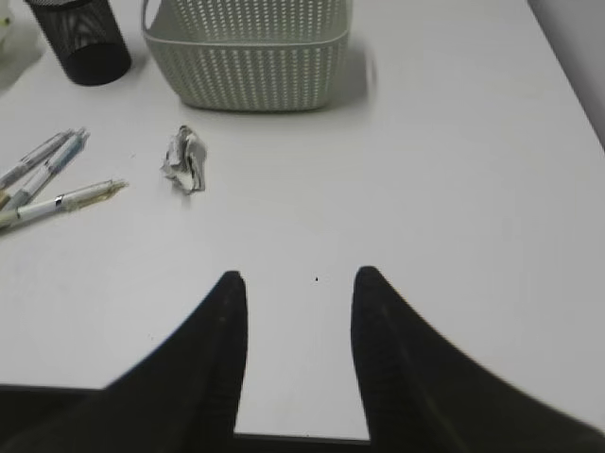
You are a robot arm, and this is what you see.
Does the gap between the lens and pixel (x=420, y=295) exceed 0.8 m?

No

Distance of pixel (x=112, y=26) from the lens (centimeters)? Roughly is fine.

It's roughly 51 cm from the lens.

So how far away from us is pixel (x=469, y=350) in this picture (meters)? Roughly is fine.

0.34 m.

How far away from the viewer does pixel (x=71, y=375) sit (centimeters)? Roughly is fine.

About 33 cm.

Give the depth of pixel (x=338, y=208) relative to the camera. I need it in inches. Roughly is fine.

16 in.

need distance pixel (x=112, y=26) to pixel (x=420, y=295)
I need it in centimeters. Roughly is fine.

That's roughly 43 cm.

